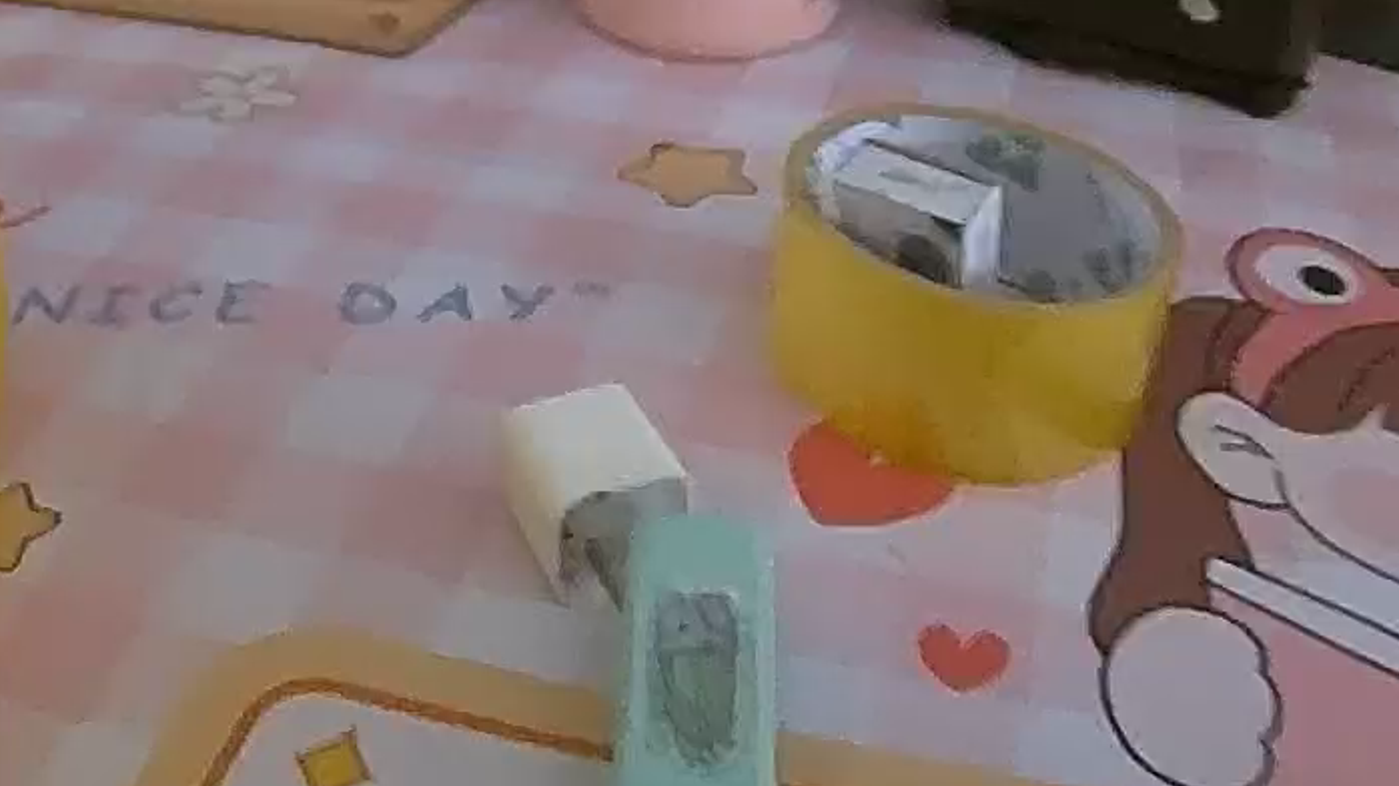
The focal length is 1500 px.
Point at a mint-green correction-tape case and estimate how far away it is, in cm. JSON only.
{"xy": [694, 726], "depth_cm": 22.7}
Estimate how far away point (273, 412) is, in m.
0.308
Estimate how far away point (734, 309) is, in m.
0.349
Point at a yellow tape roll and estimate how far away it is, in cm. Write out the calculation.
Position in the image: (971, 295)
Endpoints: (770, 246), (1157, 343)
Size in the image = √((1157 - 770)² + (343 - 246)²) = 399 px
Real size ≈ 8.3 cm
Distance from the camera = focal length × real size / size in the image = 1500 × 8.3 / 399 = 31.2 cm
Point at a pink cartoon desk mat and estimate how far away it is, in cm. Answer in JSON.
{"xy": [399, 221], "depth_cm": 36.9}
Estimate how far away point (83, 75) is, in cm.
42.7
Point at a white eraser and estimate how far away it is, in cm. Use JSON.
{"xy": [594, 476], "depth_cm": 26.4}
